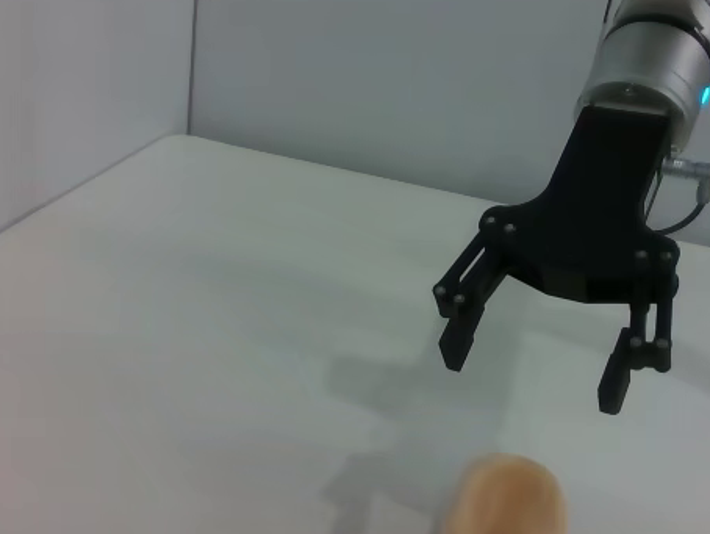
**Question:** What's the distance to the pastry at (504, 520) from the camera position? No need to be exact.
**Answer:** Estimated at 45 cm.

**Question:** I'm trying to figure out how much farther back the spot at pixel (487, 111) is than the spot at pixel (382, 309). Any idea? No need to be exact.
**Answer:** It's 22 cm farther away.

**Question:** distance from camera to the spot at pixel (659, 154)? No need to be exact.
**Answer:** The depth is 41 cm.

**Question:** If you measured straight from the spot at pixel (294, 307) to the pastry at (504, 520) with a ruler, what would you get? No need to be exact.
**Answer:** The distance is about 25 cm.

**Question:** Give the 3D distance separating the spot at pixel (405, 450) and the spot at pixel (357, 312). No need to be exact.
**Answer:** 16 cm

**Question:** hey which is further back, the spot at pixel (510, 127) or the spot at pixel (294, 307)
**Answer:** The spot at pixel (510, 127) is the more distant one.

